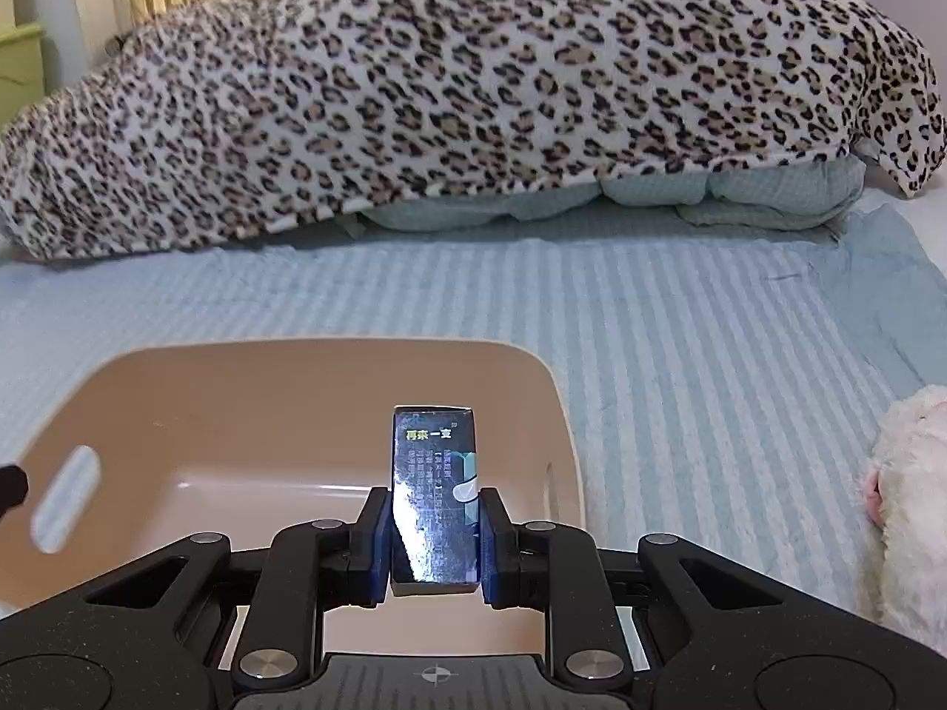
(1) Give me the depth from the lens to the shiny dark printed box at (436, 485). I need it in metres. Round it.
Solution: 0.13
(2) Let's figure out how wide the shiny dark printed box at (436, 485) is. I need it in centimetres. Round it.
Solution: 2
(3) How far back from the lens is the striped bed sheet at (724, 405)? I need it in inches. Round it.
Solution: 16
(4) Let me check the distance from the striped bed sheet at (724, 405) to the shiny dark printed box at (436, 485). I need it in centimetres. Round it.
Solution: 35
